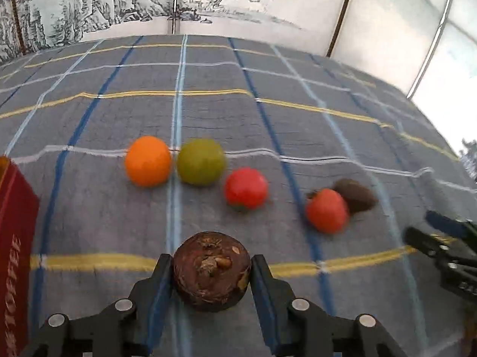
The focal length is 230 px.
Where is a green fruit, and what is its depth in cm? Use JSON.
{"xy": [201, 161], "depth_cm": 16.2}
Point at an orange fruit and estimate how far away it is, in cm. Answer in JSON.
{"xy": [148, 161], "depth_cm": 15.8}
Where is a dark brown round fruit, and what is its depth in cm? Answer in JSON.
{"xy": [212, 272], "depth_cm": 9.9}
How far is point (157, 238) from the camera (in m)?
0.152
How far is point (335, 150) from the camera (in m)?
0.235
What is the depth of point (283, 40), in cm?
55.9
